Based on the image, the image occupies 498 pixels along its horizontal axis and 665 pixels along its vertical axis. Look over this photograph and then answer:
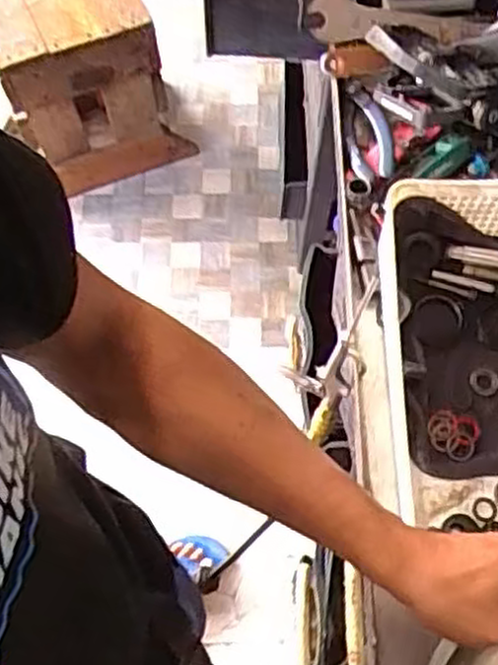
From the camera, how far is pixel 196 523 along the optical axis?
1447 mm

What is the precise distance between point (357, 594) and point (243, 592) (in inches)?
29.20

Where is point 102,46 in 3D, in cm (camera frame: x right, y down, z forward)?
(-26.2, -51.6, 149.9)

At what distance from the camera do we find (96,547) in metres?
0.493

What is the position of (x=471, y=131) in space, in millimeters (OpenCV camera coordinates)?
(224, -201, 779)

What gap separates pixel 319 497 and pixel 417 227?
339 millimetres

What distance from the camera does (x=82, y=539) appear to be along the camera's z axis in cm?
48.7

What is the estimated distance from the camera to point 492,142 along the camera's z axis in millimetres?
778

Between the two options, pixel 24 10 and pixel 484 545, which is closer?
pixel 484 545

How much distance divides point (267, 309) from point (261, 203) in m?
0.246

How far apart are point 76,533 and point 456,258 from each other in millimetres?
432

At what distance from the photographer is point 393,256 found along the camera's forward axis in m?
0.682

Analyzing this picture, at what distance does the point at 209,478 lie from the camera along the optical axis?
1.597 ft

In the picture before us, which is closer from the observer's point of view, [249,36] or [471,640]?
[471,640]

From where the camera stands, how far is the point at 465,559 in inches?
17.00

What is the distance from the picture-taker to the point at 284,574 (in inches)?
55.07

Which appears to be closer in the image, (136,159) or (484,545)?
(484,545)

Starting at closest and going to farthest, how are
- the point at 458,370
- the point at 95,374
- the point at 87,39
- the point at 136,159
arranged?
1. the point at 95,374
2. the point at 458,370
3. the point at 87,39
4. the point at 136,159

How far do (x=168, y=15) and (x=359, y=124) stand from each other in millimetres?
1326

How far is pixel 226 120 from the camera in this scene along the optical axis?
1879 mm

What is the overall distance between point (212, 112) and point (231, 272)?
1.337ft

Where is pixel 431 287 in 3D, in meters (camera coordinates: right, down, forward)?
(0.170, -0.042, 0.716)

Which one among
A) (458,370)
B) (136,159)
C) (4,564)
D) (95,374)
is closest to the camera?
(4,564)
